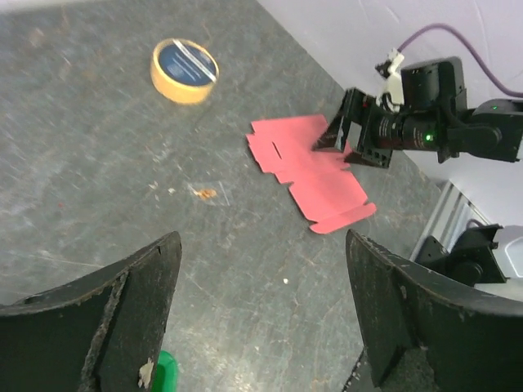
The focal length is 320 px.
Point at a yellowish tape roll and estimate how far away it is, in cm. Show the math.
Pixel: (184, 69)
Edges: (153, 55), (212, 88)
Apparent size = sqrt((212 - 153)^2 + (88 - 55)^2) = 68 px
Physical size ≈ 10.0 cm
Depth = focal length * physical size / apparent size = 320 * 10.0 / 68 = 47.1 cm
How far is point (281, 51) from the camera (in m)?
0.703
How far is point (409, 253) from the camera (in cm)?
59.2
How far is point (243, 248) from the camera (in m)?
0.448
